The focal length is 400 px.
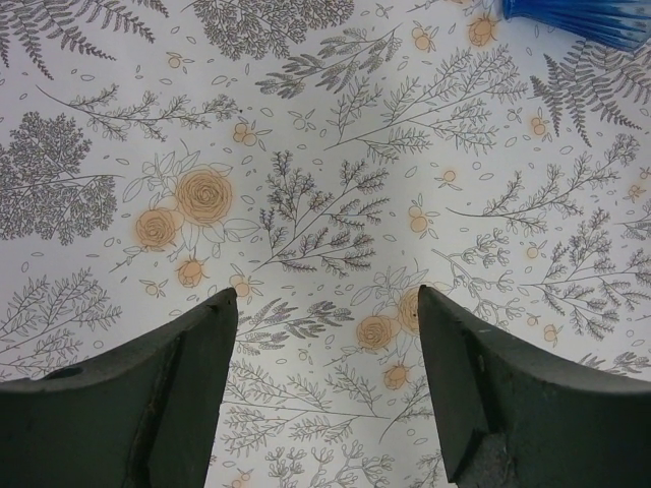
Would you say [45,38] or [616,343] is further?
[616,343]

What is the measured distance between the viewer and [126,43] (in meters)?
0.267

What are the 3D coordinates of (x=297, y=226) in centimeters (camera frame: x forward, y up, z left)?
(28.9, 1.4, 2.5)

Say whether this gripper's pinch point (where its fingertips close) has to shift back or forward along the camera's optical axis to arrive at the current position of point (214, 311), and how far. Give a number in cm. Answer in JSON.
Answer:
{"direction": "back", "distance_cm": 3.0}

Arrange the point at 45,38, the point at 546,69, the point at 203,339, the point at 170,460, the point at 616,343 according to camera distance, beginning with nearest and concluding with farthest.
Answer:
the point at 170,460 < the point at 203,339 < the point at 45,38 < the point at 546,69 < the point at 616,343

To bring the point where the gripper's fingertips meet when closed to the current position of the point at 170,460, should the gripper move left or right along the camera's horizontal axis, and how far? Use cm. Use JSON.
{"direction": "left", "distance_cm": 3.3}

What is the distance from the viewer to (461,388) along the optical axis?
10.0 cm

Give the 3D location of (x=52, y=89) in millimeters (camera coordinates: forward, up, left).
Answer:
(266, 105, 188)

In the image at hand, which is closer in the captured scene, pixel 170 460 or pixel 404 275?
pixel 170 460

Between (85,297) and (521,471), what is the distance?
11.61 inches

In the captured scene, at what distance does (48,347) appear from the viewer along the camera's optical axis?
28.1cm

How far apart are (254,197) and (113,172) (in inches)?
3.88

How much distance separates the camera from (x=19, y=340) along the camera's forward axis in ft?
0.915

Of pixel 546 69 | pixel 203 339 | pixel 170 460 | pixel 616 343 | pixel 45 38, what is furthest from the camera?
pixel 616 343

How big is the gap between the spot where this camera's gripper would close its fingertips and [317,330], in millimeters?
156

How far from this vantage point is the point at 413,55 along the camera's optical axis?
0.286m

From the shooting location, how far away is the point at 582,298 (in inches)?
12.40

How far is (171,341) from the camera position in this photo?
0.093 m

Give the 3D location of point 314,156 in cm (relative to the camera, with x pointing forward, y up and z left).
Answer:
(28.6, 6.4, 1.2)

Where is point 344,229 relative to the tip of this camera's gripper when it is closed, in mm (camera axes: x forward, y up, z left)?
(144, 31, -11)

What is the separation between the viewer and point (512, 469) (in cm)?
7.5

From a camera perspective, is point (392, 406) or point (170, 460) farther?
point (392, 406)

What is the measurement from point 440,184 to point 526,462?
0.807 feet

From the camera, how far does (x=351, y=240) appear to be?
0.965 feet

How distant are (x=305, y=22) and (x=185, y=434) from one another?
10.69 inches

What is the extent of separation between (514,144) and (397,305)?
150 mm

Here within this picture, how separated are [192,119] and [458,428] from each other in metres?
0.255
